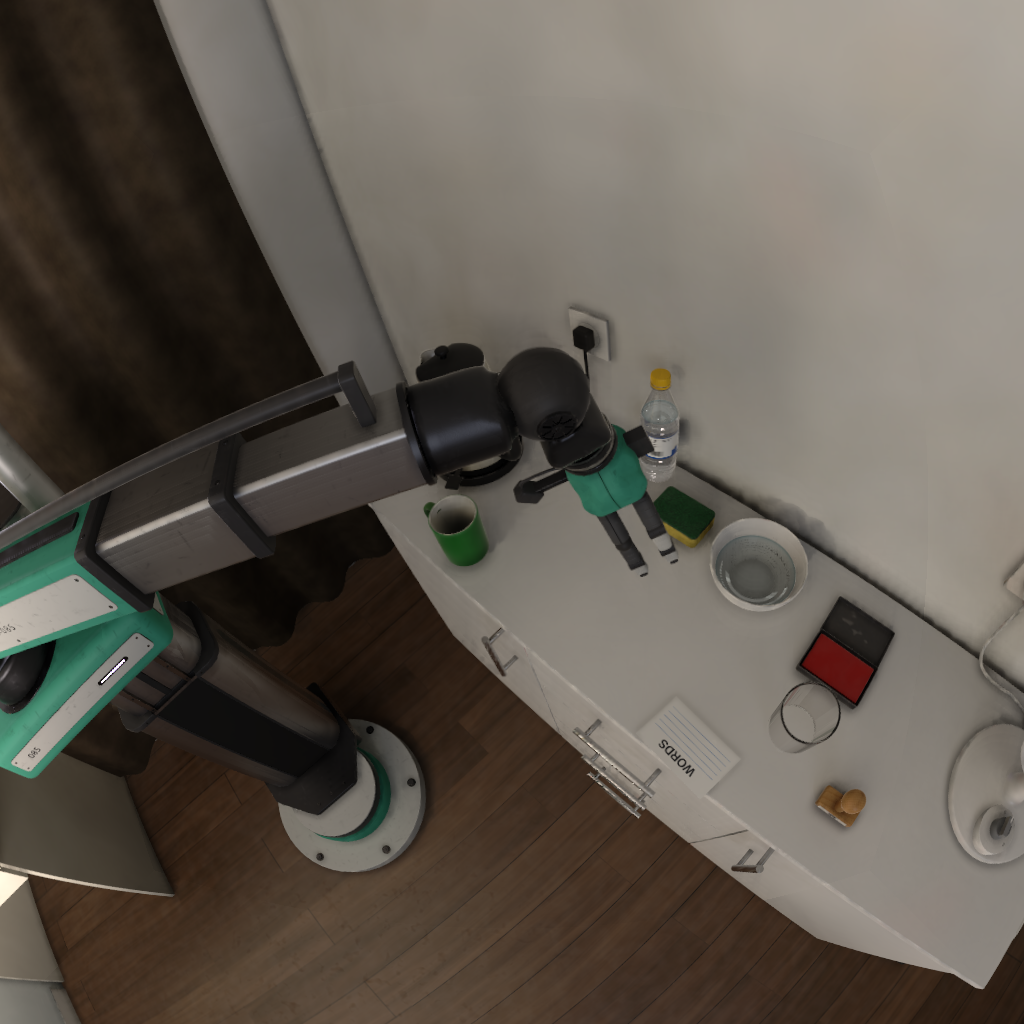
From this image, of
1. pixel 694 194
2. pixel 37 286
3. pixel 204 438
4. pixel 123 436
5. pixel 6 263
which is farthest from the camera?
pixel 123 436

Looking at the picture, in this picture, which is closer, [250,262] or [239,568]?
[250,262]

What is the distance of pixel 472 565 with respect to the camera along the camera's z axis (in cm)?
86.4

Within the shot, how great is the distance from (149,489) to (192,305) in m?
0.913

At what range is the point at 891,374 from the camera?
1.607 feet

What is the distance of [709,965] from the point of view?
3.073 feet

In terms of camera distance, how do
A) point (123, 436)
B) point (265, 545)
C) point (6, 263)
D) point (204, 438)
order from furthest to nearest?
point (123, 436)
point (6, 263)
point (265, 545)
point (204, 438)

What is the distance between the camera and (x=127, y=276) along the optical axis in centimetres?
84.5

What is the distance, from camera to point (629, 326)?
78.8 centimetres

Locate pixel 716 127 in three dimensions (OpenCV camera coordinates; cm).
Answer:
(22.5, -42.3, 44.6)

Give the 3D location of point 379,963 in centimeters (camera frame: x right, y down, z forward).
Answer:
(-36.7, 125.2, 106.3)

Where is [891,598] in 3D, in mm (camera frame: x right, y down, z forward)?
(610, 139, 694)

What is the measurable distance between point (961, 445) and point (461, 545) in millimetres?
709

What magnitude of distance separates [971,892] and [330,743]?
1.478 m

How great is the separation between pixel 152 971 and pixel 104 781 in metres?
0.725

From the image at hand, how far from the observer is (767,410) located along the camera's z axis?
2.247 feet

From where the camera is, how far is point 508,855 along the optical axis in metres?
1.229

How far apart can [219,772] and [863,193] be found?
2128 millimetres

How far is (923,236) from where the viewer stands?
35.8 cm

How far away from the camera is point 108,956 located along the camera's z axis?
1.028 metres

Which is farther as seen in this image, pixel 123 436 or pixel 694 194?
pixel 123 436

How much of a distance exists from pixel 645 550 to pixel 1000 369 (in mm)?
579

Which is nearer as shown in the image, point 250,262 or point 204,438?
point 204,438
